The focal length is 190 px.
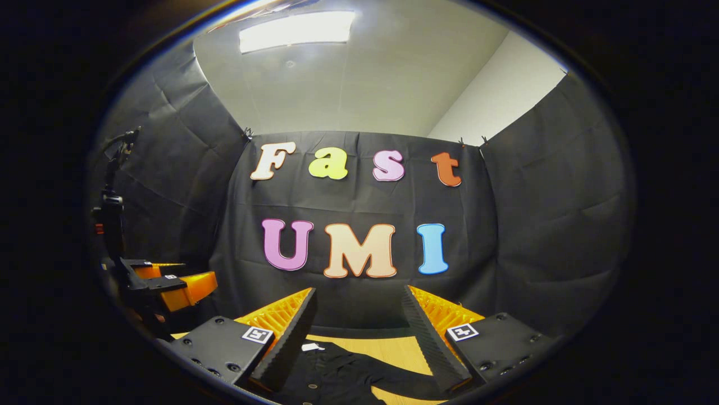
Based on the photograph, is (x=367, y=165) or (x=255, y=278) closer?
(x=255, y=278)

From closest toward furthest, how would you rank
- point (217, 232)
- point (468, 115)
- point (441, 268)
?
point (217, 232) < point (441, 268) < point (468, 115)

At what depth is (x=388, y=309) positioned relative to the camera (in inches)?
18.24

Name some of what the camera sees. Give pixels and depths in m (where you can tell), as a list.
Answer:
- sleeve (401, 385)
- table (393, 349): 0.354 m

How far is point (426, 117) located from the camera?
3.416 feet

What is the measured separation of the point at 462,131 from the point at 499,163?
414 mm

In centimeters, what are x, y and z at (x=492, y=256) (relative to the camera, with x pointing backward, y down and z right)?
(-57.7, 16.2, 54.3)

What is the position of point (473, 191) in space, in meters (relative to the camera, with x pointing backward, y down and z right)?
(-0.580, -0.121, 0.438)

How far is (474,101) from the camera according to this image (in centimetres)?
63.5

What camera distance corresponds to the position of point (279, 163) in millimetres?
476

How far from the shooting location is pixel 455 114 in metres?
0.835

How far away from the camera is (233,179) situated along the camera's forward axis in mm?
437

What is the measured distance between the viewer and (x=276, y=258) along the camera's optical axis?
1.420 ft

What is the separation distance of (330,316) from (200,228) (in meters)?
0.435

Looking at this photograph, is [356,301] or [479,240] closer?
[356,301]

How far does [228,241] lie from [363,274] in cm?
37.9

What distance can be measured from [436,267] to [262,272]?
1.637 feet

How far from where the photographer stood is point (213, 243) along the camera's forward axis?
390 millimetres
